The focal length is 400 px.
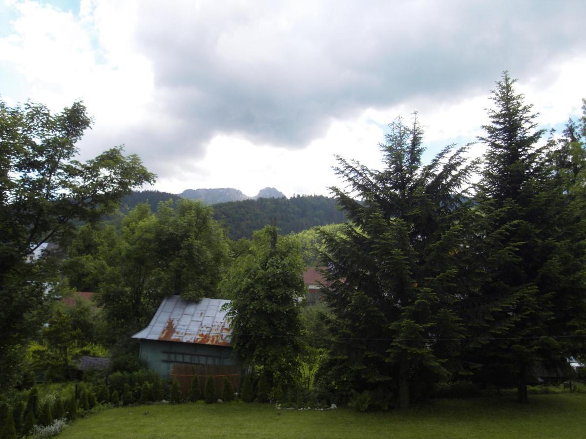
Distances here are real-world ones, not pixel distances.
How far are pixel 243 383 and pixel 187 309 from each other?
5870 millimetres

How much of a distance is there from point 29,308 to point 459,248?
13.4 metres

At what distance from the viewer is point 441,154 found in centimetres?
1502

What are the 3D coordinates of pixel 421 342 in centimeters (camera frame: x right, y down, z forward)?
(401, 384, 1259)

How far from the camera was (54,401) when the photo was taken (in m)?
15.0

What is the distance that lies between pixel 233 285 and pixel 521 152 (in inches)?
519

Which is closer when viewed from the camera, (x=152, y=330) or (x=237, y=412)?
(x=237, y=412)

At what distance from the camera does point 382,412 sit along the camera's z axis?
13906mm

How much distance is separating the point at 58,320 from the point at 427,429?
16427 millimetres

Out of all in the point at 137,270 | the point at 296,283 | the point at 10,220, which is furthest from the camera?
the point at 137,270

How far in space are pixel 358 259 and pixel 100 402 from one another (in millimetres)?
12450

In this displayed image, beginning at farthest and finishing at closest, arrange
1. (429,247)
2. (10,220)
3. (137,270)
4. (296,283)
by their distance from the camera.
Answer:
(137,270) → (296,283) → (429,247) → (10,220)

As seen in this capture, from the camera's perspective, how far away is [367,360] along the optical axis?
14000 millimetres

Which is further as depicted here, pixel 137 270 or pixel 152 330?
pixel 137 270

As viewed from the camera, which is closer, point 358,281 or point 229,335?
point 358,281

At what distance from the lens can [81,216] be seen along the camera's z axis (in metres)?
12.9

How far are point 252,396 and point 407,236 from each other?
9.64 meters

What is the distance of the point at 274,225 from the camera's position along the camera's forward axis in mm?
19125

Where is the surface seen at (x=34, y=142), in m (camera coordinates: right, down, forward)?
(-7.67, -2.28, 11.94)

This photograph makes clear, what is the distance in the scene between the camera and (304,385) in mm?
17516

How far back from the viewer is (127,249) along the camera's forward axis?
2444cm

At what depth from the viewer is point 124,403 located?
17.2 m

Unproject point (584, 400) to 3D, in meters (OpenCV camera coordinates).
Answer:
(11.13, 6.92, 15.35)
